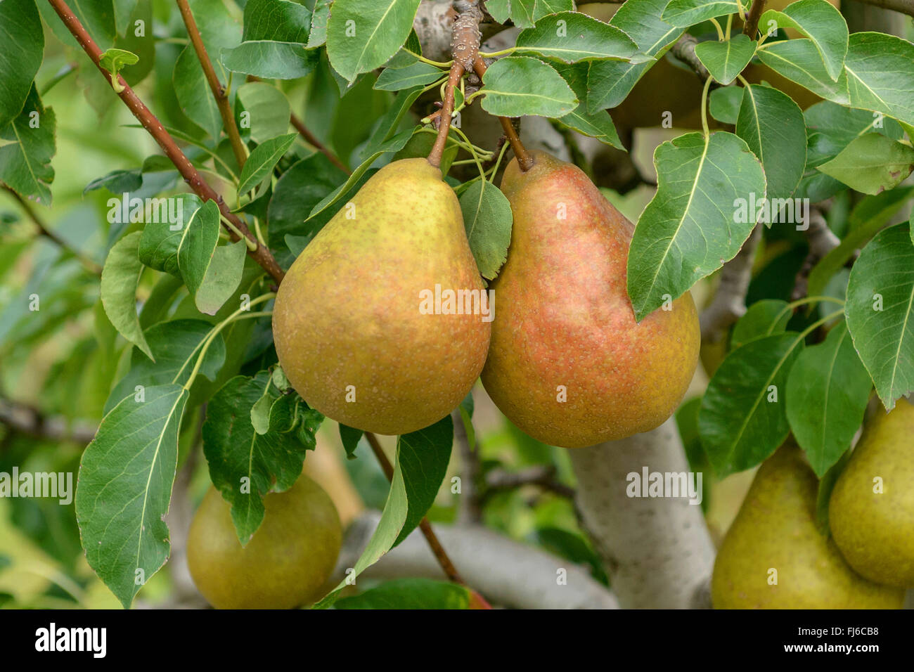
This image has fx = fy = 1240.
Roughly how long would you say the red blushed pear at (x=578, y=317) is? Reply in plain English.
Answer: That's around 8.8 centimeters.
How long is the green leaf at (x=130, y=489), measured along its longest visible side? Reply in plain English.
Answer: Roughly 6.5 centimeters at its longest.
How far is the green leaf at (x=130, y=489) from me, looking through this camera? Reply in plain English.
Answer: 39.3 centimeters.
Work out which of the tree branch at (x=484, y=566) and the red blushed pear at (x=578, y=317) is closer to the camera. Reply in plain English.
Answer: the red blushed pear
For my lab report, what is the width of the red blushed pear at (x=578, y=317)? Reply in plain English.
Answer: roughly 6.0 centimeters
